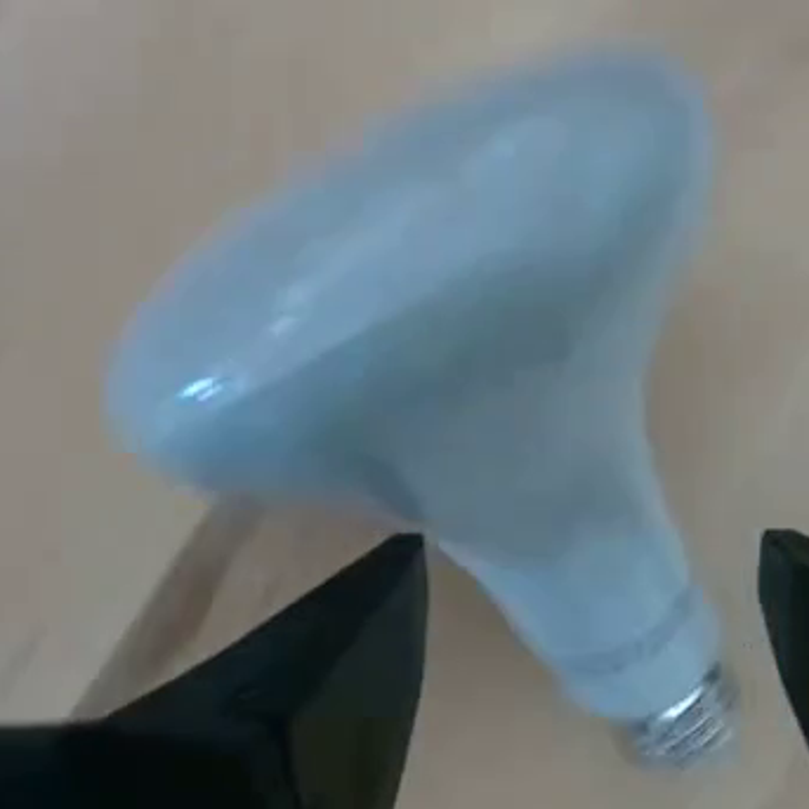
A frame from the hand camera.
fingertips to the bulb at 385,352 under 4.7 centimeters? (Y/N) N
